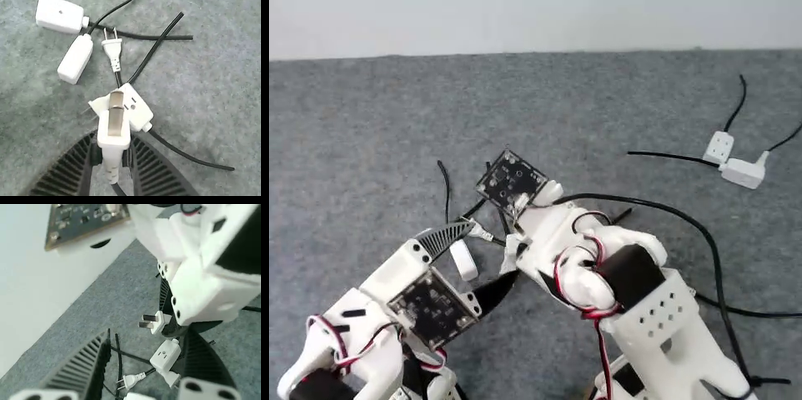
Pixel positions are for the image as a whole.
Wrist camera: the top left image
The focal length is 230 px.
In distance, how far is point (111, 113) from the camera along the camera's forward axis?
0.394 ft

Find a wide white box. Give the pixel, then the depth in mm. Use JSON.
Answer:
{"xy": [59, 15], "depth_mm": 252}

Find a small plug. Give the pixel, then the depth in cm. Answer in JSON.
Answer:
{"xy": [112, 48], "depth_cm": 26.9}

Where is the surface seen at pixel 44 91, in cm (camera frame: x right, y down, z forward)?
(-9.8, -0.7, 25.7)

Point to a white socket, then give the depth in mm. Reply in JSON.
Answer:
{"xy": [136, 109], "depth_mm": 244}

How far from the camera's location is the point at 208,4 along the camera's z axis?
31.5 centimetres

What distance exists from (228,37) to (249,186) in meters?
0.196

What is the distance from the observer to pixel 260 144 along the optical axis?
0.977ft

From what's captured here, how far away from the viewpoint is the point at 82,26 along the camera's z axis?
10.56 inches

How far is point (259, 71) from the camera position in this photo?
313 mm

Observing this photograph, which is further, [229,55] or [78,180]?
[229,55]

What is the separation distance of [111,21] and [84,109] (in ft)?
0.375

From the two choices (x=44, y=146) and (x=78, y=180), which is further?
(x=44, y=146)

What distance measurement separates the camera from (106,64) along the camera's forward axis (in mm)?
275

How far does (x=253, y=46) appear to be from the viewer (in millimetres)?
318

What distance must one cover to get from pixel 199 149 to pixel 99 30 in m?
0.191

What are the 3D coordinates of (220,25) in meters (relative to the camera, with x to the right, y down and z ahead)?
(0.123, -0.099, 0.313)

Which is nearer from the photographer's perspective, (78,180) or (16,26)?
(78,180)

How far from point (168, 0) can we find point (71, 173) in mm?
276

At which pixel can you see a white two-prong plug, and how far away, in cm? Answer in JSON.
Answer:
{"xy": [112, 133], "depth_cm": 12.1}

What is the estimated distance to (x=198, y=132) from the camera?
283 millimetres

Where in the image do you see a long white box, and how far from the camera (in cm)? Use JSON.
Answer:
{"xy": [75, 59], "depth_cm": 24.1}
